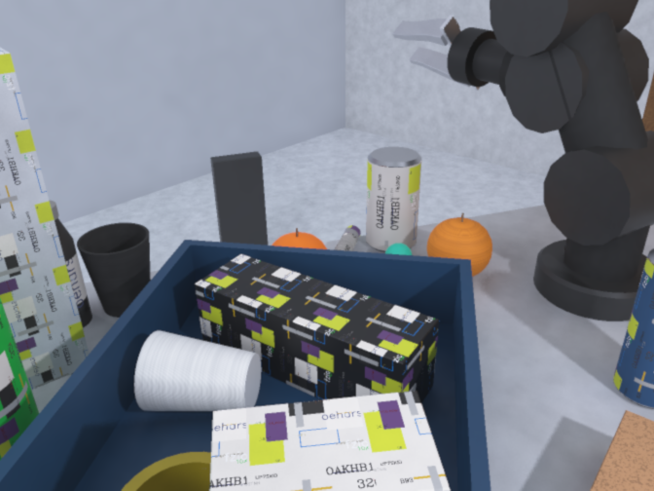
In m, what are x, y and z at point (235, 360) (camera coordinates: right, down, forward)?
(-0.074, 0.093, 0.462)

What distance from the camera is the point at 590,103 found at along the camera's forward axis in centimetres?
56.7

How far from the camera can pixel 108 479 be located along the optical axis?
431 millimetres

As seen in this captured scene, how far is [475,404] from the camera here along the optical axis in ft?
1.305

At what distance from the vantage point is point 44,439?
1.255 ft

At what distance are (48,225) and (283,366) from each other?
235 mm

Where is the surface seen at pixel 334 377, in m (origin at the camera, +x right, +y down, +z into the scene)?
(0.006, 0.110, 0.482)

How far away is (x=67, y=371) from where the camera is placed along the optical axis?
0.537m

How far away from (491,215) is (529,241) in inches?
3.30

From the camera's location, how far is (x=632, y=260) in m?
0.602

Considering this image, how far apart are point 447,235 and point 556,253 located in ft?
0.415

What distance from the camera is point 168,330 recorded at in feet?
1.869

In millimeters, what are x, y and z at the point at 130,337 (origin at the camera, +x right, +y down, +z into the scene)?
(-170, 80, 493)

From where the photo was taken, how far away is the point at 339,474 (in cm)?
29.2

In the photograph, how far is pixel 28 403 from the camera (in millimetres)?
444
